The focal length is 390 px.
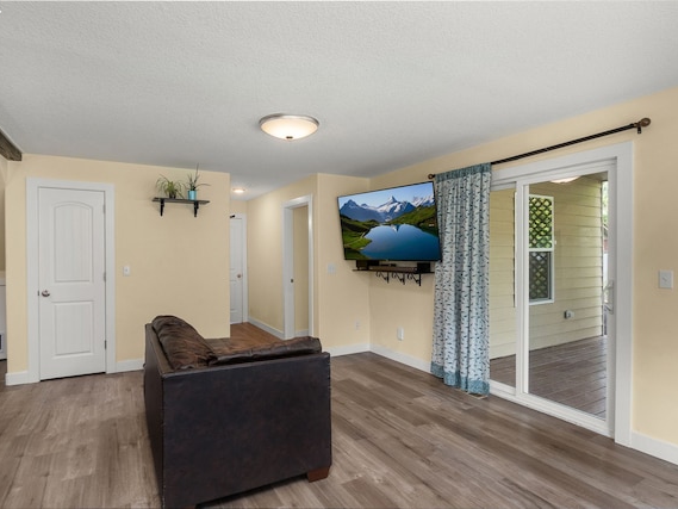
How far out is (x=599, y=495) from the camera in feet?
6.99

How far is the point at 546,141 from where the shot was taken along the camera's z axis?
317 centimetres

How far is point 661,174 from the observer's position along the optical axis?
99.4 inches

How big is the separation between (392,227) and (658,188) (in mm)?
2242

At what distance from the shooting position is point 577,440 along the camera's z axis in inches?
108

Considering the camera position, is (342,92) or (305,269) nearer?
(342,92)

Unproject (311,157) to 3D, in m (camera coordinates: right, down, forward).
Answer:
(-0.30, -1.03, 4.11)

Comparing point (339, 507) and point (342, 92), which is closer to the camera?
point (339, 507)

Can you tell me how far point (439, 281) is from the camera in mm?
3996

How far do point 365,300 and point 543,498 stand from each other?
333 centimetres

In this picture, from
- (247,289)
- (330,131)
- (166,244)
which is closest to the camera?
(330,131)

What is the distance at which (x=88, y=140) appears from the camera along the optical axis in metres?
3.36

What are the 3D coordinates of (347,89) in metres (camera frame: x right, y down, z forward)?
(0.05, -1.03, 2.42)

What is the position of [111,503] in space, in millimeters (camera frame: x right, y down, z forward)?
(-1199, 1309, 1998)

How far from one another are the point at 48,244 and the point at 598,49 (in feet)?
15.9

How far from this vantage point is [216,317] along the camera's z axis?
469cm

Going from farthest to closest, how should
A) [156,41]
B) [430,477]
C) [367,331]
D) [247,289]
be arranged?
[247,289] → [367,331] → [430,477] → [156,41]

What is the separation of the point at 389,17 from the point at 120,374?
4266 mm

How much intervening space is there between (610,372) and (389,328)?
2.48 metres

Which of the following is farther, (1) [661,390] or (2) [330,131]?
(2) [330,131]

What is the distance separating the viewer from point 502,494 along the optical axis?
7.01 feet

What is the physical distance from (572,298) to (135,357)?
449 cm

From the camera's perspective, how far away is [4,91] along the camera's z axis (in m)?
2.34
